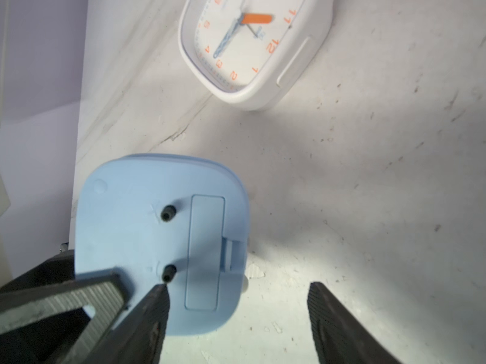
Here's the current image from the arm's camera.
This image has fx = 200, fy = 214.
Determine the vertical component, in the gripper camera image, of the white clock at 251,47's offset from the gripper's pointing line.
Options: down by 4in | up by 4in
up by 4in
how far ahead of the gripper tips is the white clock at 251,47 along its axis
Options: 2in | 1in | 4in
4in
